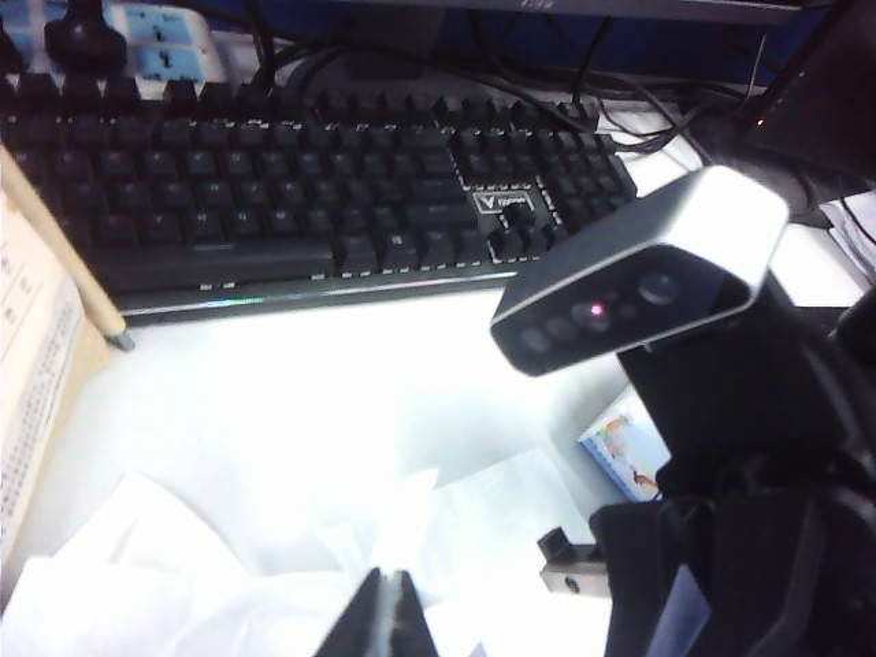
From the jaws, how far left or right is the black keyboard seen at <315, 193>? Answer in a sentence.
The lateral offset of the black keyboard seen at <315, 193> from the gripper fingertips is 6.6 centimetres left.
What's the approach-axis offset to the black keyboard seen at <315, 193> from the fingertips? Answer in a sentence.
The black keyboard seen at <315, 193> lies ahead of the gripper tips, along the gripper axis, by 26.6 centimetres.
